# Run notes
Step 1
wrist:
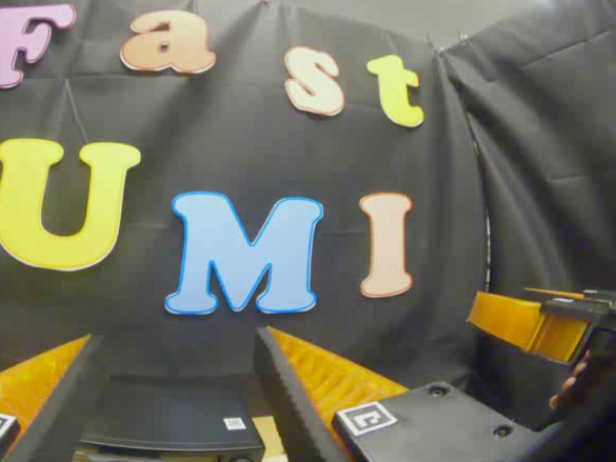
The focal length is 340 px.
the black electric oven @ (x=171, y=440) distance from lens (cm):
40.5
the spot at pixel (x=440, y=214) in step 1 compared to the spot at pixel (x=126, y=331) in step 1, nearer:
spot at pixel (x=126, y=331) in step 1
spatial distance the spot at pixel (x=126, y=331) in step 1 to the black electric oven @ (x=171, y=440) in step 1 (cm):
33.1
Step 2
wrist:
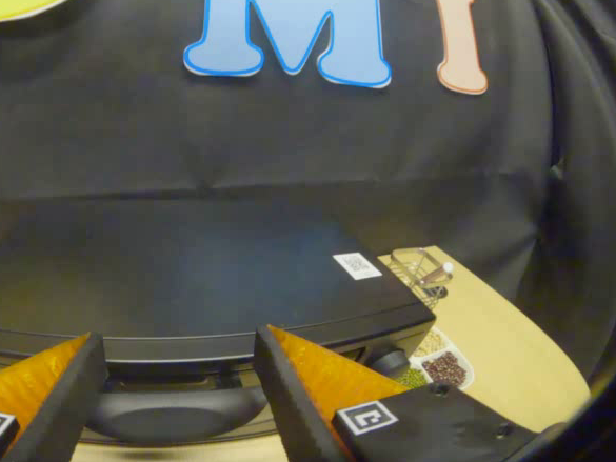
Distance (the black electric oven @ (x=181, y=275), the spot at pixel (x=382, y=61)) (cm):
48.4
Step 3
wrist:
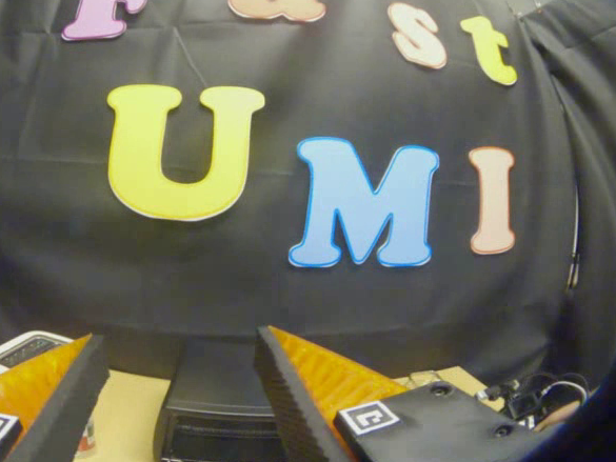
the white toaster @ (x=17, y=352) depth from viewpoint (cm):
38.6
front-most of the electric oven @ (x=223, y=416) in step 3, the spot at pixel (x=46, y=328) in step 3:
electric oven @ (x=223, y=416) in step 3
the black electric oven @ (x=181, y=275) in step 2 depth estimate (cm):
22.9
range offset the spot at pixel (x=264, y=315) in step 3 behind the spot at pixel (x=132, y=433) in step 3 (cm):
26.0
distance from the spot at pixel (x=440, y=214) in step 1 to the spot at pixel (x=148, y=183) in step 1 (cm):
83.0
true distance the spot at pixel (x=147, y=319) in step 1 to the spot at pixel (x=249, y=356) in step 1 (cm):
26.1
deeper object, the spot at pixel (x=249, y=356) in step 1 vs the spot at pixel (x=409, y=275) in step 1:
spot at pixel (x=409, y=275) in step 1
